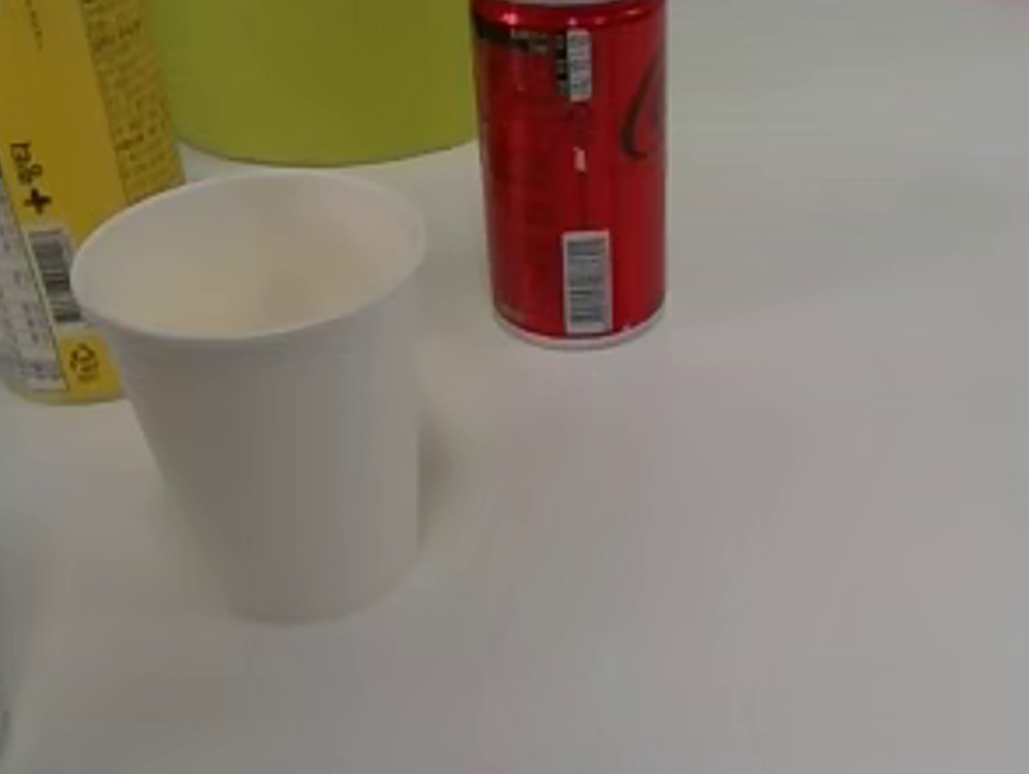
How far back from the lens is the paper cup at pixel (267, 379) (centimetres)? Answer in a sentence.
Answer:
The paper cup at pixel (267, 379) lies at roughly 26.3cm from the camera.
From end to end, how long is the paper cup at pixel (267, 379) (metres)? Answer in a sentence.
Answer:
The longest visible dimension of the paper cup at pixel (267, 379) is 0.099m.
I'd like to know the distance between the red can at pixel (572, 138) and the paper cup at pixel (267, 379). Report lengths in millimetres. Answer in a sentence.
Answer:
From the red can at pixel (572, 138) to the paper cup at pixel (267, 379) it is 128mm.
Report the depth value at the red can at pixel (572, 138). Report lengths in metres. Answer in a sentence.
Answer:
The camera sees the red can at pixel (572, 138) at a depth of 0.357m.
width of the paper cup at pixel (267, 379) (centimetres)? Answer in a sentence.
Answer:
The span of the paper cup at pixel (267, 379) from edge to edge is 6.2cm.
